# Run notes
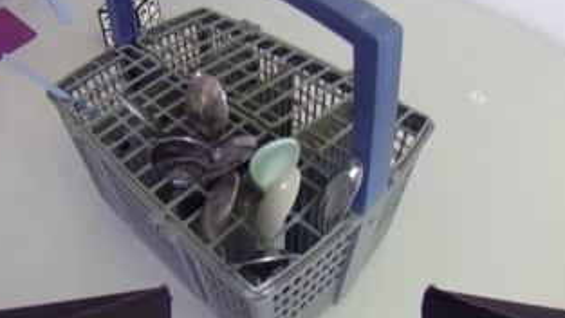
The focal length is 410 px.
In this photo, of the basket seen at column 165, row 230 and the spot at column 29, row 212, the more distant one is the spot at column 29, row 212.
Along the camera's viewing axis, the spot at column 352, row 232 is 7.5 inches out.
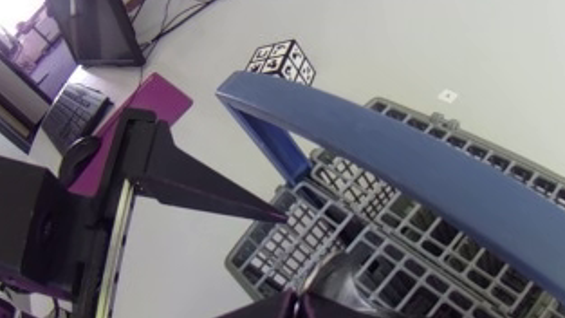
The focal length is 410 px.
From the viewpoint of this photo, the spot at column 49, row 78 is 165.3 inches away.
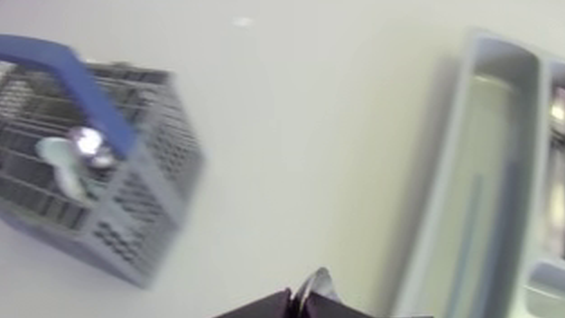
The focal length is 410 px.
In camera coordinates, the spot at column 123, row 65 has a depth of 12.8 inches.
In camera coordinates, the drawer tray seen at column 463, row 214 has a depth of 13.3 inches.
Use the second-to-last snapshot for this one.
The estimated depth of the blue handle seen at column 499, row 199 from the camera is 3.5 inches.
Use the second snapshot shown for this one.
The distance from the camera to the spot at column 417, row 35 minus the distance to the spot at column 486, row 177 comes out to 15.2 inches.
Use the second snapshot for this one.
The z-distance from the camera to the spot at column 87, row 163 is 29.2 inches.
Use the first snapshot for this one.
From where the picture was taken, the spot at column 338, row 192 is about 6.5 inches away.
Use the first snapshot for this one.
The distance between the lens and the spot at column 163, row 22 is 11.9 inches.
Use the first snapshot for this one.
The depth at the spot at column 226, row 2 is 23.1 inches.
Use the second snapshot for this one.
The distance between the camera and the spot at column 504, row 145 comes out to 12.9 inches.
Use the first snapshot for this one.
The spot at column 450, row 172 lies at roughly 14.2 inches from the camera.
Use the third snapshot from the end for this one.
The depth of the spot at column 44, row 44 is 21.1 inches.
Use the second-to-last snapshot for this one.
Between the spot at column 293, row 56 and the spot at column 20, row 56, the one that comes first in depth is the spot at column 293, row 56.
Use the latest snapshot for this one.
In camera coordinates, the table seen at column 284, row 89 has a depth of 17.7 inches.
